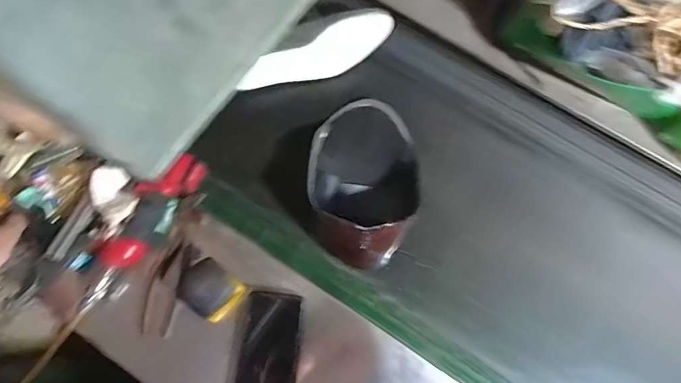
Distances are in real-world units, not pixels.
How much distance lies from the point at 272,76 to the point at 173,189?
266 mm

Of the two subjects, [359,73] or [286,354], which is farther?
[359,73]

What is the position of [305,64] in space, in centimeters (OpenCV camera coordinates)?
(-6.2, -22.6, 70.6)

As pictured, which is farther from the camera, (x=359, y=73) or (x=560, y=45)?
(x=359, y=73)

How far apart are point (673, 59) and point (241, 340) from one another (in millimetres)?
744

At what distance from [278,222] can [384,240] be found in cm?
19.0

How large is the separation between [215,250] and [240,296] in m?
0.084

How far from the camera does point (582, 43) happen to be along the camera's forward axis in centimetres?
60.0

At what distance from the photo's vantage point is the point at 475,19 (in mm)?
721

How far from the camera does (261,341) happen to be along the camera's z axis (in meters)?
0.547

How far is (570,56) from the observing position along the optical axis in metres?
0.613

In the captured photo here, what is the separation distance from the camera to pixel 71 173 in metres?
0.625

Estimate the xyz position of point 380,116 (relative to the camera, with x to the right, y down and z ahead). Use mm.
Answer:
(68, -127, 668)

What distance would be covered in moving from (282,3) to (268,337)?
45.3 centimetres

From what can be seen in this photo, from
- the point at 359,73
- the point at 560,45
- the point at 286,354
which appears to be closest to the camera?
the point at 286,354

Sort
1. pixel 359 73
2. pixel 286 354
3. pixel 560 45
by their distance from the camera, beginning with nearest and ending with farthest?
pixel 286 354
pixel 560 45
pixel 359 73

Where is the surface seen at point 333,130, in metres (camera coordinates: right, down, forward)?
(-0.011, -0.101, 0.653)

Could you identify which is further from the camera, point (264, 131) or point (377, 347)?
point (264, 131)

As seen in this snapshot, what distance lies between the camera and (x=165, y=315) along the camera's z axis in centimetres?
55.0

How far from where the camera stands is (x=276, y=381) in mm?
530

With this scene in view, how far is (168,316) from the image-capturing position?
21.64 inches

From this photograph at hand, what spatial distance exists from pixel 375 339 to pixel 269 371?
0.502 feet

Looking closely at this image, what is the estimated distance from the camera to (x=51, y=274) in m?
0.573
